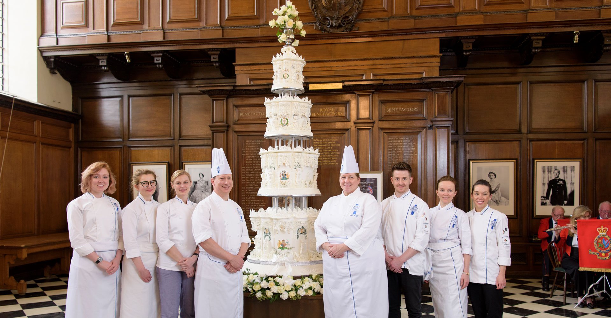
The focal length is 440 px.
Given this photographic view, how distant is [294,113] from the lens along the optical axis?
4992mm

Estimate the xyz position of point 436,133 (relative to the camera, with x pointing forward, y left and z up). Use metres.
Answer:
(7.12, -2.11, 0.41)

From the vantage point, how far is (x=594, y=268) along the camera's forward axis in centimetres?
574

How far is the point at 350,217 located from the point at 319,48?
15.8ft

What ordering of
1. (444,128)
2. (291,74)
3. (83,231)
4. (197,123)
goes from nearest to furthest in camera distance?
(83,231), (291,74), (444,128), (197,123)

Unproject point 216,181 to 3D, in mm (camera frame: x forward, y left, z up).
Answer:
(3951, 794, -201)

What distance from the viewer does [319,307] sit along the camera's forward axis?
4438mm

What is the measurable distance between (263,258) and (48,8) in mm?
7385

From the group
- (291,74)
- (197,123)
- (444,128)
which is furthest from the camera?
(197,123)

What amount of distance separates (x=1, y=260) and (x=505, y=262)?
23.5 ft

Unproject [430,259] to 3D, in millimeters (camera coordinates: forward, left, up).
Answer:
(4266, -1211, -971)

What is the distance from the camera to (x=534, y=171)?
8.12 metres

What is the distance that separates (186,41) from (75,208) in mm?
5194

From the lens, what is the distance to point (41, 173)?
8.48m

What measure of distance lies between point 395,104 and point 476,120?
6.53 feet

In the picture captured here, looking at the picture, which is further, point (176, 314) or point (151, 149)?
point (151, 149)

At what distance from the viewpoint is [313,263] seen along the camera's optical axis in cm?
486

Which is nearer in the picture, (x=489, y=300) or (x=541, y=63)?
(x=489, y=300)

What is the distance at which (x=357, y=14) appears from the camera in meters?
7.96

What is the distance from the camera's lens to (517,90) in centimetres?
824

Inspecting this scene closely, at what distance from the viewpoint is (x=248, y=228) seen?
7.82 metres

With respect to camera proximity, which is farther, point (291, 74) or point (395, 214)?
point (291, 74)

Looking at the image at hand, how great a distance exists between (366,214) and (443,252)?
34.4 inches
